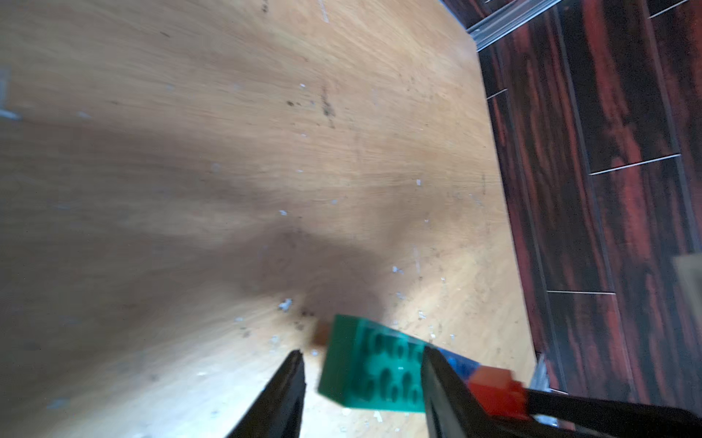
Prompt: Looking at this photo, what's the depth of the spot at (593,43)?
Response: About 18.5in.

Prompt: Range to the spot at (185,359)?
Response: 4.8in.

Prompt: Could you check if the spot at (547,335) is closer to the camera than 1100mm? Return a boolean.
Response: True

